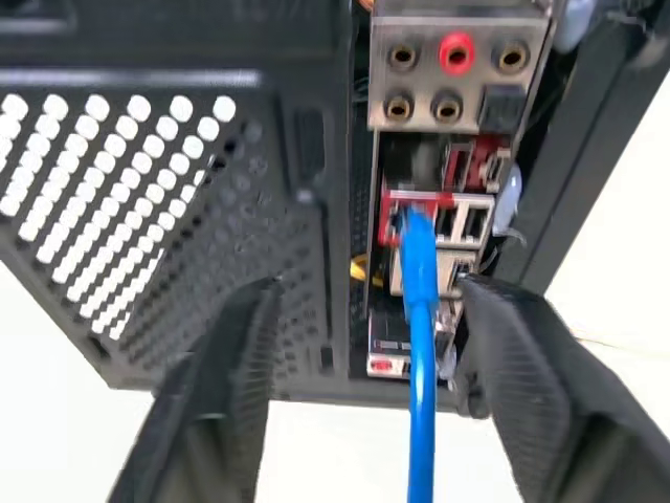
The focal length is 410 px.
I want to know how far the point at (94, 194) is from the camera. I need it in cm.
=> 11.8 cm
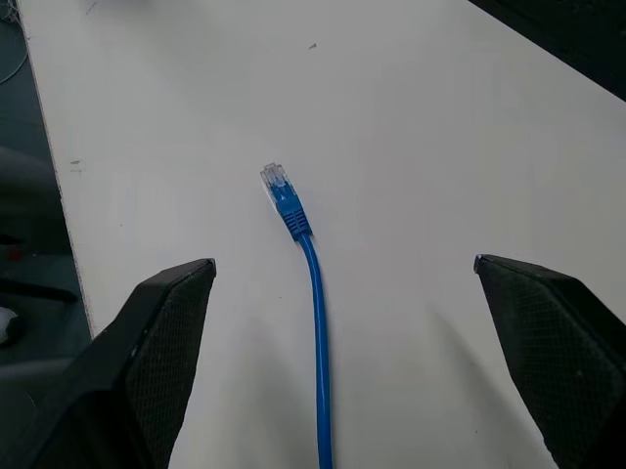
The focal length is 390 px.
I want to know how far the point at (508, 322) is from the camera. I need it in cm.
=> 8.7 cm
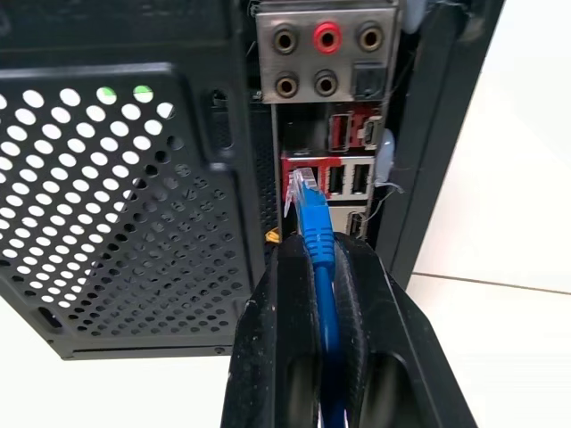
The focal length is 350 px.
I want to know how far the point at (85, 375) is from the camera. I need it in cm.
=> 20.4 cm
